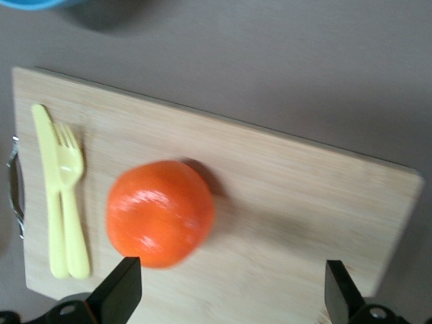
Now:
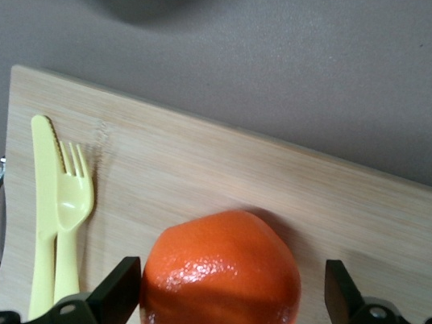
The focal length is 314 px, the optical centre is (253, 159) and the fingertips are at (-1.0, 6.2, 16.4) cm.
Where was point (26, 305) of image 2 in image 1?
[46, 243]
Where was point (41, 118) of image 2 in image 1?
[38, 106]
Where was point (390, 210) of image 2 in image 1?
[284, 160]
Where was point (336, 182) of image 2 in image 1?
[245, 142]
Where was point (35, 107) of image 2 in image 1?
[33, 98]
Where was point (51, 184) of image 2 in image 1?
[52, 154]
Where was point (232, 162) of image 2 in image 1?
[175, 131]
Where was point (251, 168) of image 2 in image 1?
[188, 134]
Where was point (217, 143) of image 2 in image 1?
[164, 118]
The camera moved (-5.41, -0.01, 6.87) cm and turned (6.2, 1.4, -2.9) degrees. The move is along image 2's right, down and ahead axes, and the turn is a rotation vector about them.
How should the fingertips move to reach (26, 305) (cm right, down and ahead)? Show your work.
Match in image 1: (46, 243)
Lens distortion: small
With the camera's turn undone = (46, 243) rotated by (-6.2, -1.4, 2.9) degrees = (22, 271)
Shift in y = 271 − 305 = -34 px
Pixels from centre = 271 − 159 = 112 px
Depth = (focal length × move down − pixels from centre × move ahead) / shift = (314 × (-0.01) − 112 × 6.87) / (-34) = (-3.14 − 769.44) / (-34) = -772.58 / (-34) = 22.7 cm
Right of the camera ≈ -16.6 cm
Down from the camera ≈ 10.7 cm
Offset = (right, down, depth) − fingertips = (-16.6, 10.7, 22.7) − (-1.0, 6.2, 16.4) = (-15.6, 4.5, 6.3) cm
Between the fingers? no
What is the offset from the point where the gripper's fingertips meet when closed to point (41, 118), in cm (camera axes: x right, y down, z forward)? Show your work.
Match in image 1: (38, 106)
Lens distortion: small
With the camera's turn undone = (38, 106) rotated by (-6.2, -1.4, 2.9) degrees = (32, 129)
Shift in y = 129 − 118 = 11 px
Pixels from centre = 129 − 159 = -30 px
Depth = (focal length × move down − pixels from centre × move ahead) / shift = (314 × (-0.01) − (-30) × 6.87) / 11 = (-3.14 − (-206.1)) / 11 = 202.96 / 11 = 18.5 cm
Right of the camera = (x − centre x) × depth / focal length = (41 − 253) × 18.5 / 314 = -12.5 cm
Down from the camera = (y − centre y) × depth / focal length = (118 − 159) × 18.5 / 314 = -2.4 cm
Offset = (right, down, depth) − fingertips = (-12.5, -2.4, 18.5) − (-1.0, 6.2, 16.4) = (-11.5, -8.6, 2.1) cm
Between the fingers? no
